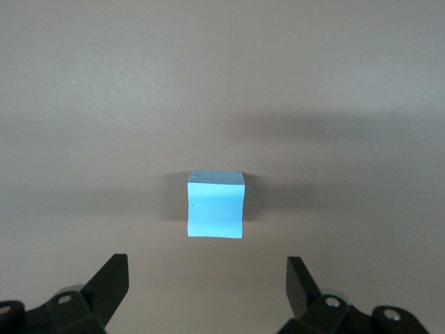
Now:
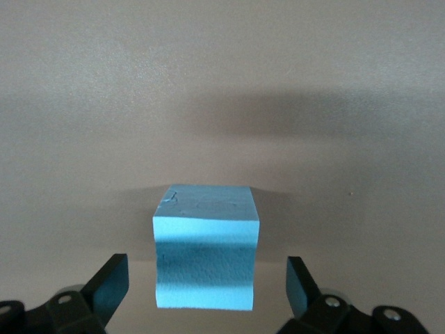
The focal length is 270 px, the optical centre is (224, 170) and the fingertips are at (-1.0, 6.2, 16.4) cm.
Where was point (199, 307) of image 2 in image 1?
[212, 236]
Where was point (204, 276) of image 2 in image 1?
[214, 217]
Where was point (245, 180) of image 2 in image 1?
[239, 168]
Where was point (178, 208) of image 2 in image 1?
[200, 180]
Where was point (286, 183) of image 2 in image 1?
[266, 170]
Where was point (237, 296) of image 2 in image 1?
[233, 230]
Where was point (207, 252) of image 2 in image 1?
[216, 202]
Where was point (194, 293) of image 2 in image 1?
[208, 228]
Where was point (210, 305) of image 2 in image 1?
[218, 235]
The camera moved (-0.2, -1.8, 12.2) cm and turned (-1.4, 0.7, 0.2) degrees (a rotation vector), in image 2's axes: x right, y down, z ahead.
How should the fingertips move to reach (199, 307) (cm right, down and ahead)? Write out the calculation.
Match in image 1: (212, 236)
Lens distortion: small
Without the rotation = (212, 236) rotated by (1.4, -0.7, -0.2) degrees = (209, 229)
Parallax in y = 229 - 307 = -78 px
Pixels from centre = 229 - 170 = 59 px
Depth = (focal length * move down - pixels from centre * move ahead) / parallax = (270 * (-1.8) - 59 * 12.2) / (-78) = (-486 - 719.8) / (-78) = -1205.8 / (-78) = 15.5 cm
Right of the camera = (x - centre x) * depth / focal length = (199 - 224) * 15.5 / 270 = -1.4 cm
Down from the camera = (y - centre y) * depth / focal length = (307 - 170) * 15.5 / 270 = 7.9 cm
From the fingertips = (right, down, depth) - fingertips = (-1.4, 7.9, 15.5) - (-1.0, 6.2, 16.4) = (-0.4, 1.7, -0.9) cm
Between the fingers? maybe
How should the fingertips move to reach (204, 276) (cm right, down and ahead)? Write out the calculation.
Match in image 1: (214, 217)
Lens distortion: small
Without the rotation = (214, 217) rotated by (1.4, -0.7, -0.2) degrees = (211, 210)
Parallax in y = 210 - 276 = -66 px
Pixels from centre = 210 - 170 = 40 px
Depth = (focal length * move down - pixels from centre * move ahead) / parallax = (270 * (-1.8) - 40 * 12.2) / (-66) = (-486 - 488) / (-66) = -974 / (-66) = 14.8 cm
Right of the camera = (x - centre x) * depth / focal length = (204 - 224) * 14.8 / 270 = -1.1 cm
Down from the camera = (y - centre y) * depth / focal length = (276 - 170) * 14.8 / 270 = 5.8 cm
From the fingertips = (right, down, depth) - fingertips = (-1.1, 5.8, 14.8) - (-1.0, 6.2, 16.4) = (-0.1, -0.4, -1.6) cm
Between the fingers? yes
